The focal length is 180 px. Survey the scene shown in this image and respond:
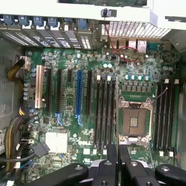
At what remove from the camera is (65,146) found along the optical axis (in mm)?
370

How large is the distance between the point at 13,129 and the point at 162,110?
0.28 m

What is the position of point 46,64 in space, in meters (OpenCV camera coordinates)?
(-0.094, -0.058, 0.370)

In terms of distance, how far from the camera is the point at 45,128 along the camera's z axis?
0.37 metres

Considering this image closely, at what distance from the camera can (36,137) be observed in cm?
37.3

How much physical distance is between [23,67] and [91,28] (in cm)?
16.4

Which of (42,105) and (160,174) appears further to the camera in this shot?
(42,105)

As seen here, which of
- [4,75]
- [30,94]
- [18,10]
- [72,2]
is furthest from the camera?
[30,94]

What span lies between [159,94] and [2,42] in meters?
0.30

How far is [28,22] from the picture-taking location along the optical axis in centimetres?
25.8

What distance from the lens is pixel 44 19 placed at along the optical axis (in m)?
0.26

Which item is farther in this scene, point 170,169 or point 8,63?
point 8,63

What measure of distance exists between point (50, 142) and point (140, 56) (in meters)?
0.25

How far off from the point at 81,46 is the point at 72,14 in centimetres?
12.3

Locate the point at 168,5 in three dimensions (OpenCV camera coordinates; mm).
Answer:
(156, -181, 368)

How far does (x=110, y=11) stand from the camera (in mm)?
217

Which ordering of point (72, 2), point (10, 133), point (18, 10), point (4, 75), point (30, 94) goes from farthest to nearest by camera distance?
1. point (30, 94)
2. point (72, 2)
3. point (4, 75)
4. point (10, 133)
5. point (18, 10)

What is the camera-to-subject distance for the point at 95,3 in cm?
34.5

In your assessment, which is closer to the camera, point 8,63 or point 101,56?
point 8,63

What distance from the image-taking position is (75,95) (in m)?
0.37

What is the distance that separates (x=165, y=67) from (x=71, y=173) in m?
0.32

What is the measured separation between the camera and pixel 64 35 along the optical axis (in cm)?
28.0

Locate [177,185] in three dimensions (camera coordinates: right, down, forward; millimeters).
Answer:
(44, 48, 89)
